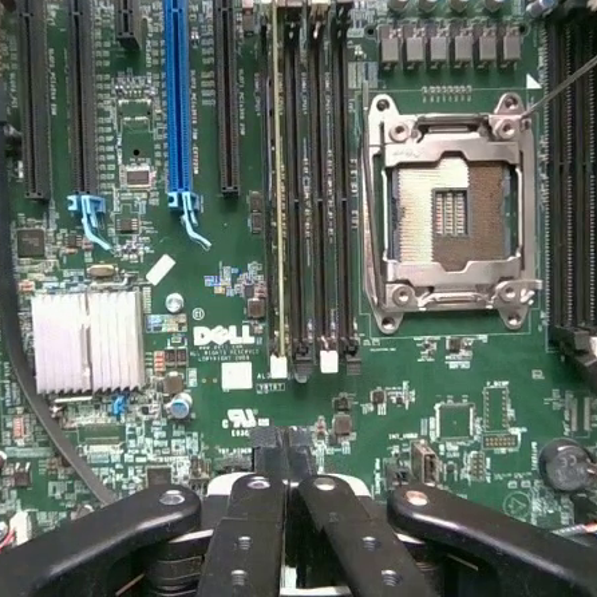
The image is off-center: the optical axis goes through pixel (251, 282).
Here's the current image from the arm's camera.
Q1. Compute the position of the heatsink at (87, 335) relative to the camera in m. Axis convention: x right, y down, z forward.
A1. (-0.070, 0.023, 0.224)

